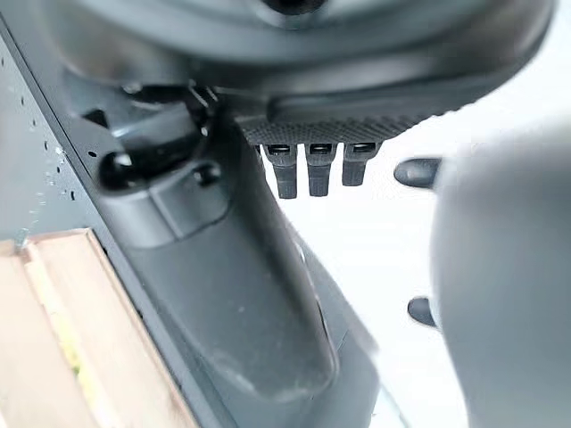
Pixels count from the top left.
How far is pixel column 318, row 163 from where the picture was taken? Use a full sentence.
Measured from the camera, pixel column 318, row 163 is 145 millimeters away.
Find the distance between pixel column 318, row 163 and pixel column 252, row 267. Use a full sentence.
The actual distance between pixel column 318, row 163 and pixel column 252, row 267 is close to 95 millimeters.
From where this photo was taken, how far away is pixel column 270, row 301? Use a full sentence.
Pixel column 270, row 301 has a depth from the camera of 69 millimeters.
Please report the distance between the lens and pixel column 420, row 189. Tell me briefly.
The depth of pixel column 420, row 189 is 551 millimeters.
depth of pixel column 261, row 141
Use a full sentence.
The range from the camera to pixel column 261, row 141 is 83 millimeters.
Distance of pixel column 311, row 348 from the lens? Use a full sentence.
Seen from the camera, pixel column 311, row 348 lies at a depth of 83 millimeters.
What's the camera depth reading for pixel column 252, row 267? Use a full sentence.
In camera coordinates, pixel column 252, row 267 has a depth of 63 millimeters.
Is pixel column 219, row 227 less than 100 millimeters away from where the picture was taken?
Yes
